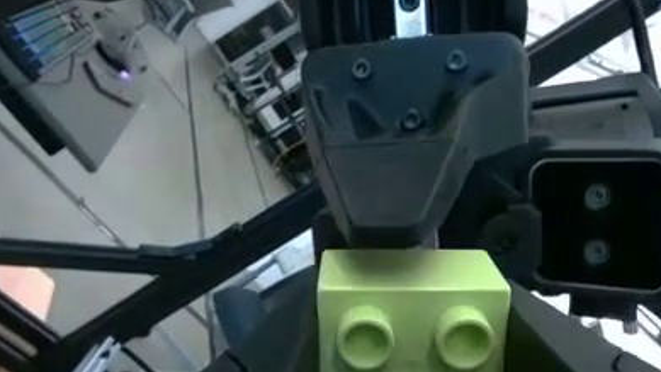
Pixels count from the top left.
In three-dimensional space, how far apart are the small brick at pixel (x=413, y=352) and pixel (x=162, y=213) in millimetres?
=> 3801 millimetres
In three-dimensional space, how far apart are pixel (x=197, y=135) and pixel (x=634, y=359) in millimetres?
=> 5406 millimetres
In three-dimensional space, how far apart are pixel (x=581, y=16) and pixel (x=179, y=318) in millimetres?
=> 2852 millimetres
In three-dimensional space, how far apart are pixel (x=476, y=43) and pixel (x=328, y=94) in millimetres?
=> 40 millimetres
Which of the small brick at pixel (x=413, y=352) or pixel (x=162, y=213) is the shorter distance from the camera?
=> the small brick at pixel (x=413, y=352)
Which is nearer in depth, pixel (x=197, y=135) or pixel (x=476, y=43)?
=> pixel (x=476, y=43)
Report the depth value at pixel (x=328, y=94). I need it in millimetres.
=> 149 millimetres
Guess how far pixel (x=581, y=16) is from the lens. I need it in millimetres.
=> 576 millimetres
